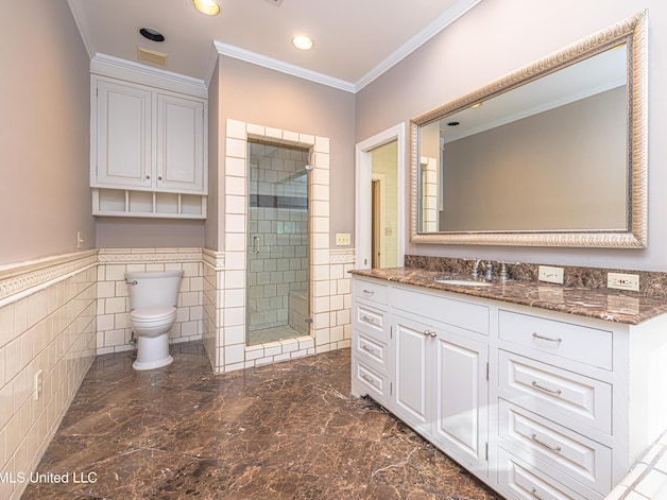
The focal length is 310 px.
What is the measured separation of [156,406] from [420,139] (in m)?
2.60

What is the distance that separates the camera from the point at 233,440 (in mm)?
1687

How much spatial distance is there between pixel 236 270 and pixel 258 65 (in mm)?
1745

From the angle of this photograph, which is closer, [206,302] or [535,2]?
[535,2]

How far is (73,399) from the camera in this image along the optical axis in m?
2.06

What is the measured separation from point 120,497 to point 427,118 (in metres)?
2.69

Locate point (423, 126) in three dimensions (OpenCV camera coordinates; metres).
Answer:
(0.67, -0.91, 2.30)

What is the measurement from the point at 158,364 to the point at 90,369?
1.69 ft

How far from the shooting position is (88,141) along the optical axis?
102 inches

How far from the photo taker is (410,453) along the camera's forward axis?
1574 millimetres

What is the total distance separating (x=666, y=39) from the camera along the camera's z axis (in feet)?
4.02

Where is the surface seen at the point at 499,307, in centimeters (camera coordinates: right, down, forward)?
(68, 23, 125)

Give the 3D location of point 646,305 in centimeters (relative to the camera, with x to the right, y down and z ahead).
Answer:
(108, 19, 106)

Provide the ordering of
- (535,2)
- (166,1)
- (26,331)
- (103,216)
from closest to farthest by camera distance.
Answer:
(26,331) < (535,2) < (166,1) < (103,216)

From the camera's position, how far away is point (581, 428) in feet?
3.30

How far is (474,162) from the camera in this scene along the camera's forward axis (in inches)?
78.9

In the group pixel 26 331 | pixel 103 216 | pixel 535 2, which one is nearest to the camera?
pixel 26 331

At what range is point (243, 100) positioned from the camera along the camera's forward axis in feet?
8.48

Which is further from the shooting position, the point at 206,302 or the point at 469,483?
the point at 206,302

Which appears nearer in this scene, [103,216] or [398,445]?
[398,445]

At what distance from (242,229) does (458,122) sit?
181 centimetres

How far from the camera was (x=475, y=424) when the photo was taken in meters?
1.35

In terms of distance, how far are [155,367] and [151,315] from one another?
447mm
